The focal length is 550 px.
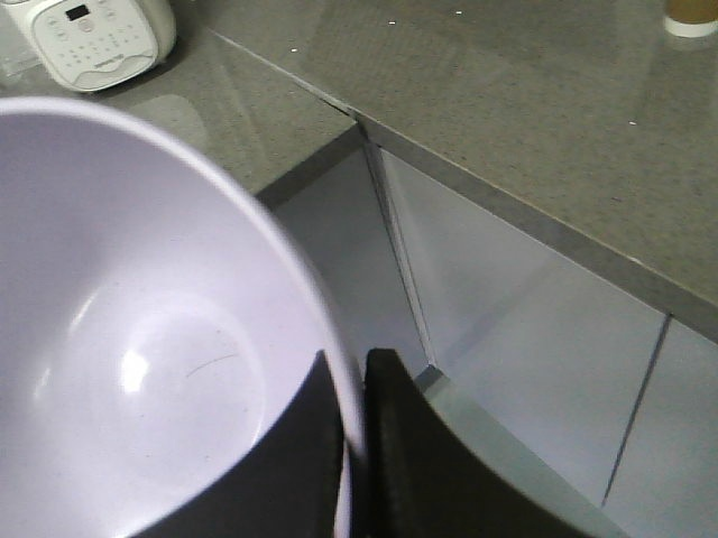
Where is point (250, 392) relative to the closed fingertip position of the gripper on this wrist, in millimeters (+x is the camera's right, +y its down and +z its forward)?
(-30, 9, 31)

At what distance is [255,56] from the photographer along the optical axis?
828 millimetres

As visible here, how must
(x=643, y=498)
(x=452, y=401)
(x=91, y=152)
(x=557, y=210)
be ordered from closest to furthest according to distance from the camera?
(x=91, y=152) < (x=557, y=210) < (x=643, y=498) < (x=452, y=401)

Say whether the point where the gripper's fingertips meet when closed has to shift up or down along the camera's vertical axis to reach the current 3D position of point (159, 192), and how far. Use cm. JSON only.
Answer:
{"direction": "up", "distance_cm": 4.4}

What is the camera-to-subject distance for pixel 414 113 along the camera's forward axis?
0.639m

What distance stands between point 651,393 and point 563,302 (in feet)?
0.424

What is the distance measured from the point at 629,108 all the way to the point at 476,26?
252mm

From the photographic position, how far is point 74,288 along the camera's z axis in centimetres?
15.7

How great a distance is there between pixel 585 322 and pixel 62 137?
56.3cm

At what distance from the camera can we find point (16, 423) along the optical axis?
0.152 metres

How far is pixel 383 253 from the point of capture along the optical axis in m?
0.895

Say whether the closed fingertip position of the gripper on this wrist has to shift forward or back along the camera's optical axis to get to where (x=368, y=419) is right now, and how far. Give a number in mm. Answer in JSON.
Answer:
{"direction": "back", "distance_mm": 20}

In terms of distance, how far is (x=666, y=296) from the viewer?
44.6 centimetres

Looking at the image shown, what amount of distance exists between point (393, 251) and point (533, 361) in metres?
0.280

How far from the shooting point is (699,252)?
17.21 inches

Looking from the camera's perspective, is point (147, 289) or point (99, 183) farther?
point (147, 289)

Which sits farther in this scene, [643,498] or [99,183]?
[643,498]

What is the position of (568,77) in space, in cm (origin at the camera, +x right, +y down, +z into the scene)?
(22.7, -18.7, 61.0)

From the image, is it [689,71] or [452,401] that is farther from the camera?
[452,401]

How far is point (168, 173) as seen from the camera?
130mm

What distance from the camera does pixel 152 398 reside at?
0.516ft

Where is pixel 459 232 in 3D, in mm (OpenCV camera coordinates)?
(120, -20, 671)

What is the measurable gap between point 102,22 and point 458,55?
1.572ft

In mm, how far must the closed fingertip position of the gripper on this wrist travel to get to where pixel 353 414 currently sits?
27

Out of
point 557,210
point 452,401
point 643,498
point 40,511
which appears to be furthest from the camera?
point 452,401

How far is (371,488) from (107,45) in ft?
2.759

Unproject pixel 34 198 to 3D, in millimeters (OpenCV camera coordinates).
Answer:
(-80, -12, 136)
